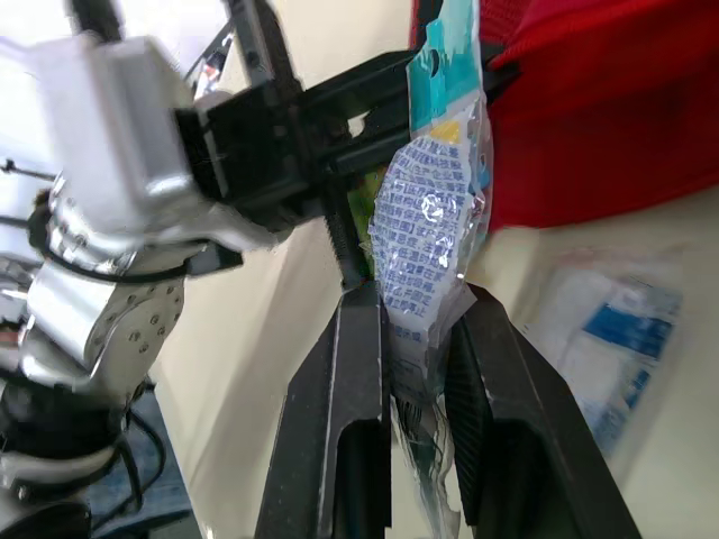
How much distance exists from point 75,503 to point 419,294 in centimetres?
32.0

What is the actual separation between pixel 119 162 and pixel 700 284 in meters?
0.14

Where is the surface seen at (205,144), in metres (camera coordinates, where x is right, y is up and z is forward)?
(-0.048, 0.038, 0.134)

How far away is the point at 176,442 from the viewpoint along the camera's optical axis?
0.36m

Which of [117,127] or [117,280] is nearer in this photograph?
[117,127]

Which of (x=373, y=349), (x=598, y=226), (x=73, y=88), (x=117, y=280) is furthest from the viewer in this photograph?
(x=117, y=280)

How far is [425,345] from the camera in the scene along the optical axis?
2.75 inches

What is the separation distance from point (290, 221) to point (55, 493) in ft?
0.80

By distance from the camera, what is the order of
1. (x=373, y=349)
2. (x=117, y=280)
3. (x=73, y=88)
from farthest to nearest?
(x=117, y=280) > (x=73, y=88) > (x=373, y=349)

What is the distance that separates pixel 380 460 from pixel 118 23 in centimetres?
13.0

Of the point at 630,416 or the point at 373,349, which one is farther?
the point at 630,416

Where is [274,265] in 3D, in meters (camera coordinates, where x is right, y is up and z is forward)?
(-0.061, 0.002, 0.304)

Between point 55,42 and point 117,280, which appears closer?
point 55,42

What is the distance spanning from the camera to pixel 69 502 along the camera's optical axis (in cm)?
27.4

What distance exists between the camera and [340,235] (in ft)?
0.52

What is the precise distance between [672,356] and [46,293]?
25.1cm

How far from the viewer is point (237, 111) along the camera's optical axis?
135mm

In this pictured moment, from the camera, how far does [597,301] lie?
0.12 metres

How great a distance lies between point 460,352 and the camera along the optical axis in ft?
0.22

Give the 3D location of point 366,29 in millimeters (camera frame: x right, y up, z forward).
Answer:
(3, 154, 281)

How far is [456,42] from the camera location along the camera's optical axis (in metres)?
0.08

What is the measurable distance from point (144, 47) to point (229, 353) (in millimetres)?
259

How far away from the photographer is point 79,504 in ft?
0.92
